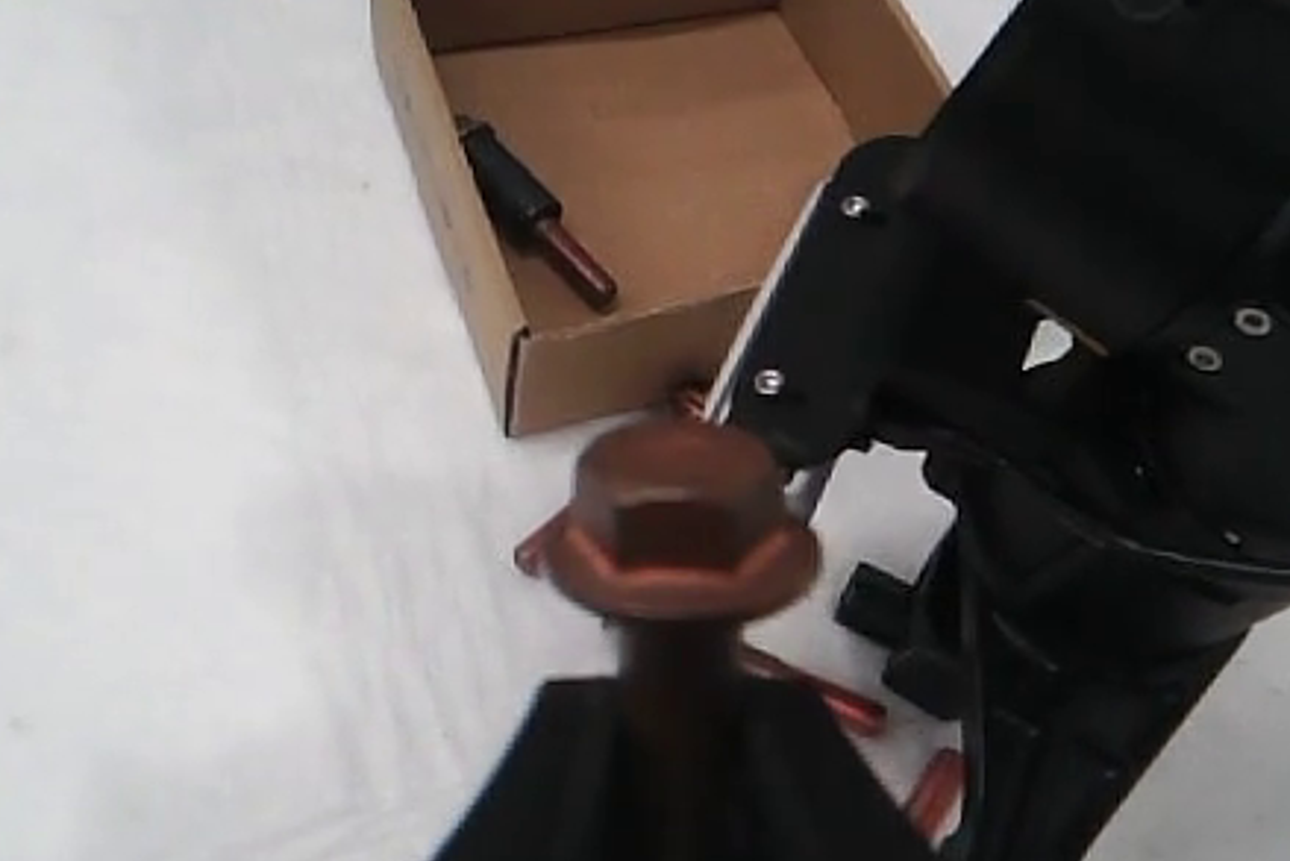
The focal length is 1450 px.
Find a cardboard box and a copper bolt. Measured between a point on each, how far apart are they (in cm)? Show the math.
Cardboard box: pixel (680, 66), depth ≈ 48.7 cm
Copper bolt: pixel (935, 794), depth ≈ 35.5 cm
Gap across the image ≈ 21.6 cm
Depth gap = 48.7 - 35.5 = 13.2 cm
Total distance = sqrt(gap across the image^2 + depth gap^2) = sqrt(21.6^2 + 13.2^2) = 25.3 cm
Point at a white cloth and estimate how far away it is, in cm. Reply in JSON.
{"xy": [133, 633], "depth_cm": 35.4}
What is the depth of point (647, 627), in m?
0.099
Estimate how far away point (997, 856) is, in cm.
26.4
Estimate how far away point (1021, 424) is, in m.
0.245
